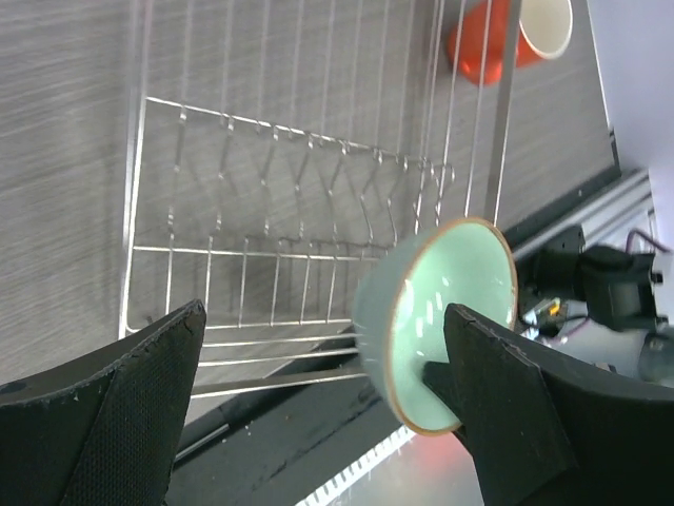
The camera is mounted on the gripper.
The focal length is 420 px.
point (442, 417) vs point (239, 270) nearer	point (442, 417)
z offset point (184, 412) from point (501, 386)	26 millimeters
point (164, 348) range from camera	107 millimeters
